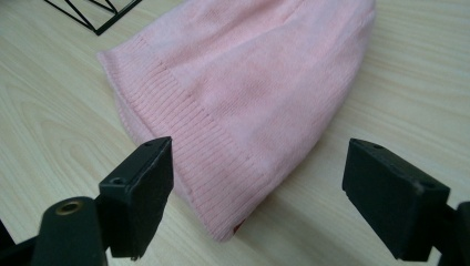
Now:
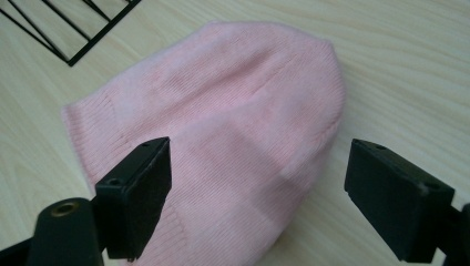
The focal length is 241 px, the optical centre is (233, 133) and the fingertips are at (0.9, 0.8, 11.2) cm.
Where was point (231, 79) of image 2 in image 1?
[262, 11]
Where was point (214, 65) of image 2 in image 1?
out of view
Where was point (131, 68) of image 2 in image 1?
[166, 13]
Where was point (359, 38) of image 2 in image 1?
out of view
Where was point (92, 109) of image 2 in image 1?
[128, 51]
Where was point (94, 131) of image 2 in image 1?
[131, 66]
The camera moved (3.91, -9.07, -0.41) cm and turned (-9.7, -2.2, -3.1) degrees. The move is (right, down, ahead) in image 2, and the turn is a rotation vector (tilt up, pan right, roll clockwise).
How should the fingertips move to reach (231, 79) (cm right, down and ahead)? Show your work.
In image 1: (262, 11)
Lens distortion: small
Corrected for the turn = (262, 11) rotated by (9.7, 2.2, 3.1) degrees = (284, -44)
Parallax in y = -44 - 79 = -123 px
Pixels from centre = -44 - 133 = -177 px
Depth = (focal length × move down - pixels from centre × move ahead) / parallax = (241 × (-9.07) - (-177) × (-0.41)) / (-123) = (-2185.87 - 72.57) / (-123) = -2258.44 / (-123) = 18.4 cm
Right of the camera = (x - centre x) × depth / focal length = (231 - 233) × 18.4 / 241 = -0.2 cm
Down from the camera = (y - centre y) × depth / focal length = (79 - 133) × 18.4 / 241 = -4.1 cm
Offset = (right, down, depth) - fingertips = (-0.2, -4.1, 18.4) - (0.9, 0.8, 11.2) = (-1.1, -4.9, 7.2) cm
Between the fingers? no
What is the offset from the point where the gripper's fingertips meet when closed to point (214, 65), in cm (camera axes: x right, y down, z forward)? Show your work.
In image 1: out of view, so can't triangulate
Depth by eye ≈ 17.9 cm
Right of the camera = (x - centre x) × depth / focal length = (214 - 233) × 17.9 / 241 = -1.4 cm
Down from the camera = (y - centre y) × depth / focal length = (65 - 133) × 17.9 / 241 = -5.1 cm
Offset = (right, down, depth) - fingertips = (-1.4, -5.1, 17.9) - (0.9, 0.8, 11.2) = (-2.3, -5.9, 6.7) cm
Between the fingers? no
